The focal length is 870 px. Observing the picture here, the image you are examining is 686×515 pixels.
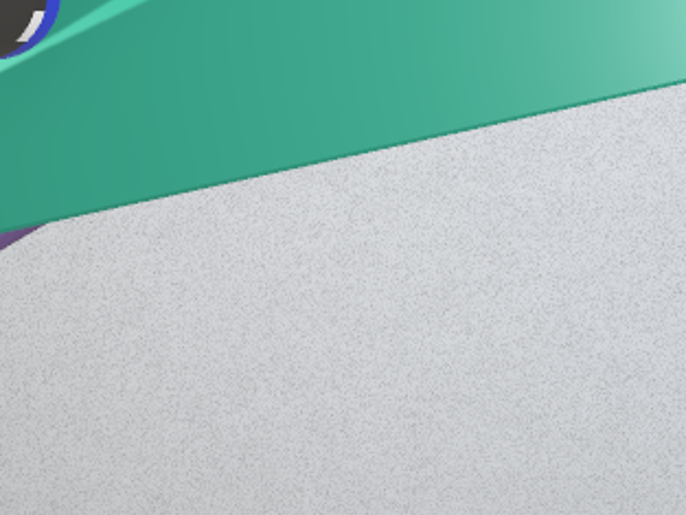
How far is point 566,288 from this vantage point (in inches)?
52.23

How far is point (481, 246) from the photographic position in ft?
4.310

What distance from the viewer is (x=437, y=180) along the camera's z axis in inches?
50.80

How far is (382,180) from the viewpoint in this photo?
129.2 cm

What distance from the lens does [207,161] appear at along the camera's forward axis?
0.363m

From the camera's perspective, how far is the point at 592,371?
1.358 meters
